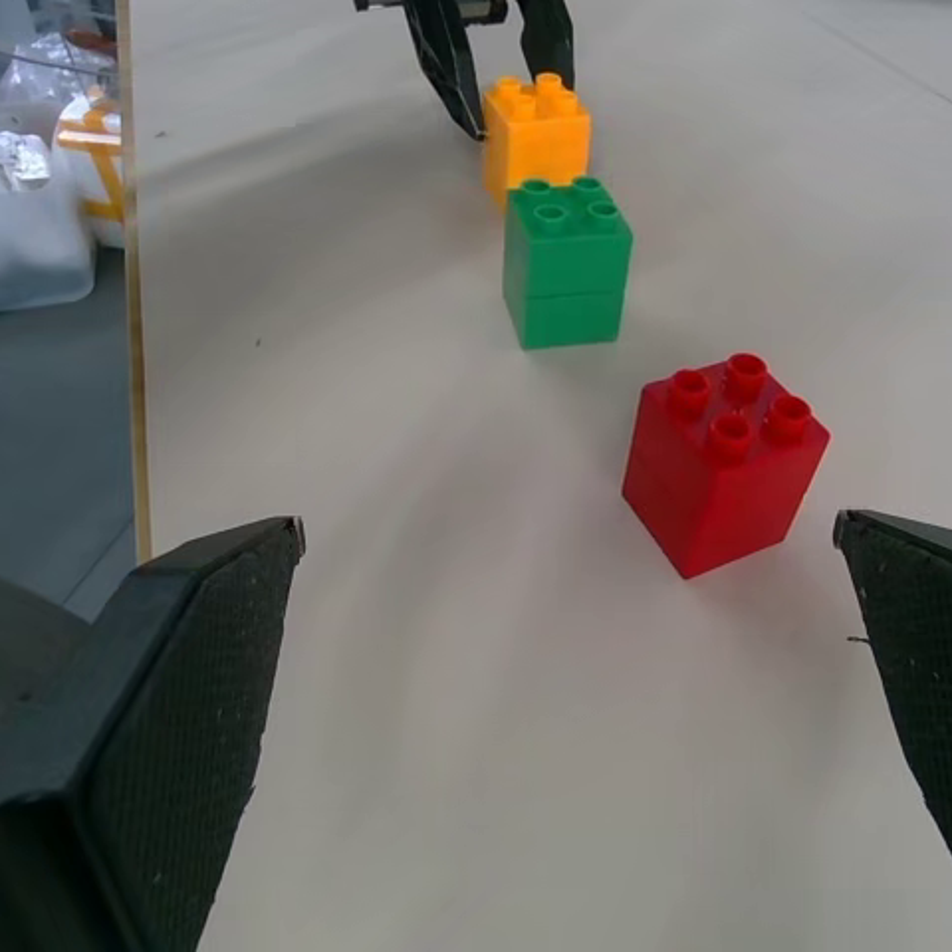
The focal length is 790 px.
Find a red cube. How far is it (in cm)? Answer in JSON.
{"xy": [728, 467], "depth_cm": 16.9}
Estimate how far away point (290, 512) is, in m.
0.20
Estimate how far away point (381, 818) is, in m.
0.15
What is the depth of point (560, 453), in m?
0.22
